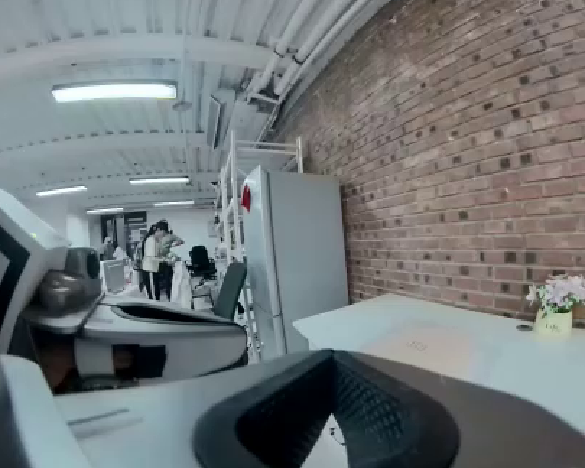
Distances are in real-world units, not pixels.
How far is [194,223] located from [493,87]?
5190 millimetres

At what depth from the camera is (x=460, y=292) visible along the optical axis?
73.0cm

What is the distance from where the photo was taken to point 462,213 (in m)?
0.71

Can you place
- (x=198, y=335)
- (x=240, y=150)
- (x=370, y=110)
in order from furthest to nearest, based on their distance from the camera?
(x=240, y=150), (x=370, y=110), (x=198, y=335)

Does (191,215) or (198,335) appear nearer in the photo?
(198,335)

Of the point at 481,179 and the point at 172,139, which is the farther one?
the point at 172,139

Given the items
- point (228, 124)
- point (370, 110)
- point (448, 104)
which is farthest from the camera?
point (228, 124)

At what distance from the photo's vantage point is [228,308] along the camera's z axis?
4.115 feet

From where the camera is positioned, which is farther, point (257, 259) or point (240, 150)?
point (240, 150)

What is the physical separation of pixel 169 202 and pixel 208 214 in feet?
2.91

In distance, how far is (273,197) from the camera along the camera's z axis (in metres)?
1.20

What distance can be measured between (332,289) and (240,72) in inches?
93.11

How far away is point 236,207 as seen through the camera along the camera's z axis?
1673 millimetres

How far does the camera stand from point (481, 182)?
62.7cm

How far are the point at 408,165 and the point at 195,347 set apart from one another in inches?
44.07

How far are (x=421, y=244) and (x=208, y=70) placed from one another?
2555 mm

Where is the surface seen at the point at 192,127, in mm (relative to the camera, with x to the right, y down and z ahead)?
(-1553, -1599, 3109)

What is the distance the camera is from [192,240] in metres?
4.79

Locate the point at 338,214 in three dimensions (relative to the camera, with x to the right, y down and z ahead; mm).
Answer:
(296, -129, 1380)

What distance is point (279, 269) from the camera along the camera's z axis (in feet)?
3.90

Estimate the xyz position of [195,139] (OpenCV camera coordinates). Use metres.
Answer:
(-1.585, -1.505, 3.329)

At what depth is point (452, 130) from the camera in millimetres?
711

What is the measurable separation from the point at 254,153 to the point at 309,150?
1.572ft
